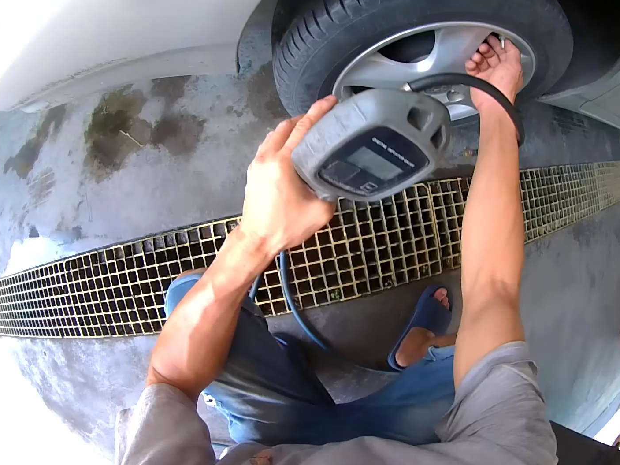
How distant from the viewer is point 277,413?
0.343m

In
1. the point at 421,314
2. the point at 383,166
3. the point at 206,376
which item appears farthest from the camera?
the point at 421,314

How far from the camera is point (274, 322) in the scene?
69.4cm

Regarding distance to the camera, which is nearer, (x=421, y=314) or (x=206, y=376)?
(x=206, y=376)

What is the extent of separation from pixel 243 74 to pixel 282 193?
623 mm

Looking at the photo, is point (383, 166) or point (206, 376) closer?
point (383, 166)

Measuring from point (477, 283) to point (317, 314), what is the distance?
48.1cm

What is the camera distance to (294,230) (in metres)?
0.246

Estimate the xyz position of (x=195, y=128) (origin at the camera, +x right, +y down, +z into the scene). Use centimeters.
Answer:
(-32.1, -28.4, 65.8)

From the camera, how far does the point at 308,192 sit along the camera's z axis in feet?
0.786

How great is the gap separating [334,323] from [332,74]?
1.961 feet

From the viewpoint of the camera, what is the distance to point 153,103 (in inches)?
25.01

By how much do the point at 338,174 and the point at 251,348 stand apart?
27.9cm

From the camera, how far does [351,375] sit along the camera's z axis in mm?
707

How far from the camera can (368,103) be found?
0.485 feet

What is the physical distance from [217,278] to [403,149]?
203mm

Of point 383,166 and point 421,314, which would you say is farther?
point 421,314

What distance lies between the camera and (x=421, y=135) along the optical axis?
159mm

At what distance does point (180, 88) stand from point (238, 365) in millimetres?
747

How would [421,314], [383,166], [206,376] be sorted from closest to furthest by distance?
[383,166] < [206,376] < [421,314]

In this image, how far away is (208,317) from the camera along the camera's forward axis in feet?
0.844

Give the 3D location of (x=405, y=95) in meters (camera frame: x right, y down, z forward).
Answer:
(0.057, -0.084, 0.142)

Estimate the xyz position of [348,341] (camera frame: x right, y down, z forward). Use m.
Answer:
(0.103, 0.305, 0.708)
